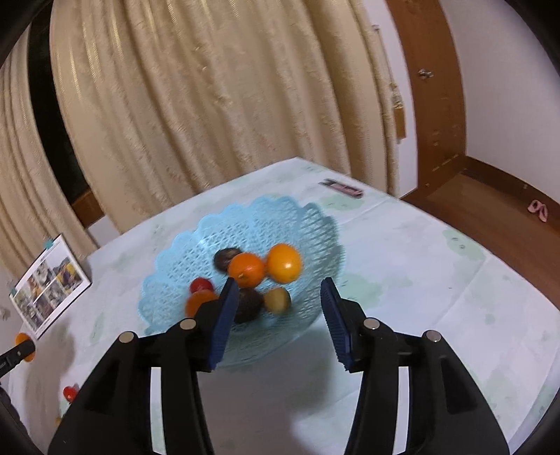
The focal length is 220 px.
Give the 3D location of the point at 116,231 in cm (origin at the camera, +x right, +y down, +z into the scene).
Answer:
(-64.3, 0.7, 68.0)

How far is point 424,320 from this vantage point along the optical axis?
14.1 cm

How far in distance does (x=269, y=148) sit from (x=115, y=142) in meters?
0.557

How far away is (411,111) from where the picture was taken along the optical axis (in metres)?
0.974

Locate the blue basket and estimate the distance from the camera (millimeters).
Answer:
(308,224), 237 millimeters

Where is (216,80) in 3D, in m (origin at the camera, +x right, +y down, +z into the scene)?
(-0.178, -0.433, 0.497)

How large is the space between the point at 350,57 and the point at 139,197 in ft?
3.027

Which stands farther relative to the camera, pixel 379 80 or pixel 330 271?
pixel 379 80

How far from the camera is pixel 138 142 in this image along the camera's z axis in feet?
1.590

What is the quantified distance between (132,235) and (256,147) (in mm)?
512

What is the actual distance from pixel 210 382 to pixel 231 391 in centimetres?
2.3

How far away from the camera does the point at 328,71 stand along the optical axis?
65.7 centimetres

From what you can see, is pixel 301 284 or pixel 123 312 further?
pixel 123 312

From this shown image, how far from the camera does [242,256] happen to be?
0.724 ft

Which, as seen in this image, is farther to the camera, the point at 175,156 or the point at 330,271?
the point at 175,156

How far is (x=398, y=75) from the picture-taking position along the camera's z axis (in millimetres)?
829

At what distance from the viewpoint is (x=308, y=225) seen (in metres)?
0.237

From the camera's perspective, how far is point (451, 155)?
4.428 ft
